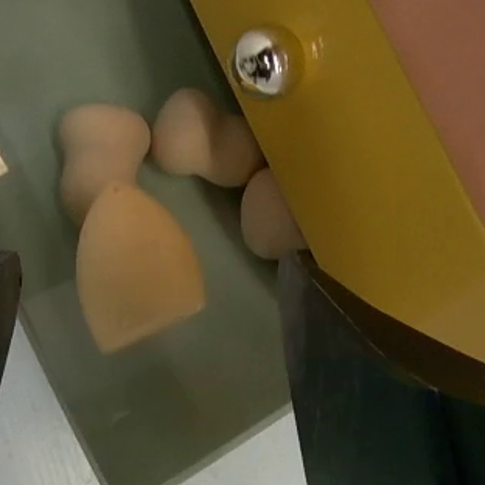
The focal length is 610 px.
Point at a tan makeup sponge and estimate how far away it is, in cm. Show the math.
Pixel: (205, 142)
Endpoints: (157, 115), (253, 174)
Span in the image = √((253 − 157)² + (174 − 115)²) = 113 px
Physical span ≈ 4.9 cm
Depth = focal length × physical span / span in the image = 610 × 4.9 / 113 = 26.5 cm
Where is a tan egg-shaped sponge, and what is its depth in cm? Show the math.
Pixel: (104, 139)
Endpoints: (65, 165), (141, 163)
Span in the image = √((141 − 65)² + (165 − 163)²) = 76 px
Physical span ≈ 3.1 cm
Depth = focal length × physical span / span in the image = 610 × 3.1 / 76 = 24.9 cm
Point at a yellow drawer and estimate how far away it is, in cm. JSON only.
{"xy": [392, 227], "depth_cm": 16.9}
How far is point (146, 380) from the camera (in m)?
0.232
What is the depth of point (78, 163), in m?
0.246
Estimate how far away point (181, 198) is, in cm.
28.5
